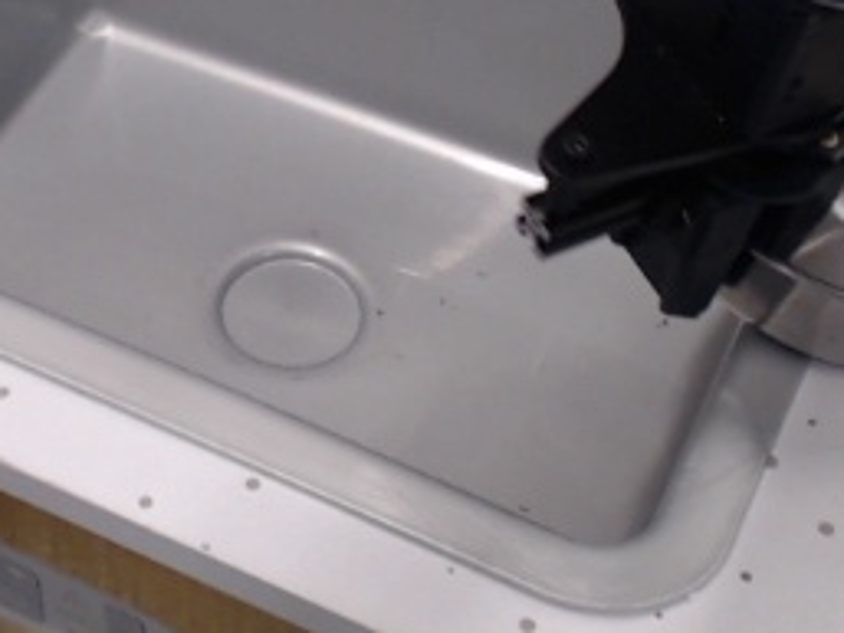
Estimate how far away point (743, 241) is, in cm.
43.0
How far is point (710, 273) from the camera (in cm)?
41.6
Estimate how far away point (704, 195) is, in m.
0.390
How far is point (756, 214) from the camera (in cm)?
42.2
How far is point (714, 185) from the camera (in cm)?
39.2
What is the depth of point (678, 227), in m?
0.400
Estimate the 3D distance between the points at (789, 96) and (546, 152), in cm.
4.7
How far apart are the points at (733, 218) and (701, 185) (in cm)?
1.2
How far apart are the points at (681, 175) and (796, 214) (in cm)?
3.5
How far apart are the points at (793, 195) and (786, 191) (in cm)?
0.2
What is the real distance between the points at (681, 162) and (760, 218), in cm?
4.1
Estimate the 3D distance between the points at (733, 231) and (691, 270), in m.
0.013
